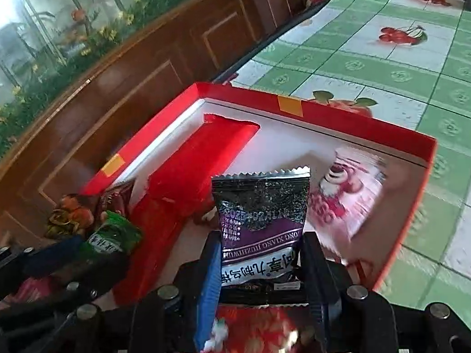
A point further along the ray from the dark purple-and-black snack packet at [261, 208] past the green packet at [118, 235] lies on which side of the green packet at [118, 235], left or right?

left

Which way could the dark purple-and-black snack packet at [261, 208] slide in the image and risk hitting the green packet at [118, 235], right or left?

left

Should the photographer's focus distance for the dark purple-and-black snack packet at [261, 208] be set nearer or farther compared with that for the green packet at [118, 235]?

nearer

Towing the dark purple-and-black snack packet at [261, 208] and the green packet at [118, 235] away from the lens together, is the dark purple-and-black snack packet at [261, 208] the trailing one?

yes

